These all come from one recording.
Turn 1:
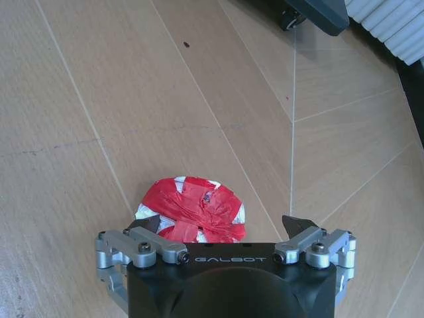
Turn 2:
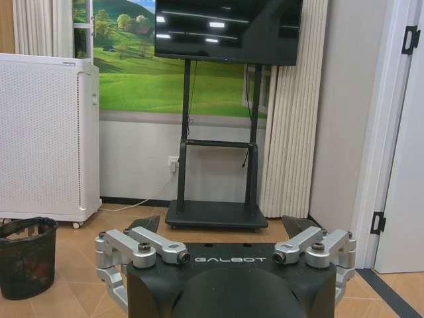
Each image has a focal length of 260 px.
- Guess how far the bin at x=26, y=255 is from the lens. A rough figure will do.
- about 102 cm
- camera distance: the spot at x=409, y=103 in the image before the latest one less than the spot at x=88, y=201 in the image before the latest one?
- no
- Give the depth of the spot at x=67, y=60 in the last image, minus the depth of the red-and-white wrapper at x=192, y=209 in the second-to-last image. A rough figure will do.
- 126 cm
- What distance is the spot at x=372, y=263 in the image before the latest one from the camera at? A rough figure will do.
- about 36 cm
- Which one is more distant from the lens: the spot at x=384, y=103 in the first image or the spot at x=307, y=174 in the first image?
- the spot at x=384, y=103 in the first image
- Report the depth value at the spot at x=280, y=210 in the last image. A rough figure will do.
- about 201 cm
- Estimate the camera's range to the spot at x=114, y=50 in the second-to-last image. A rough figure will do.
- about 28 cm
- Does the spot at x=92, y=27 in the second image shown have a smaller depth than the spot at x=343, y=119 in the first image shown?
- no
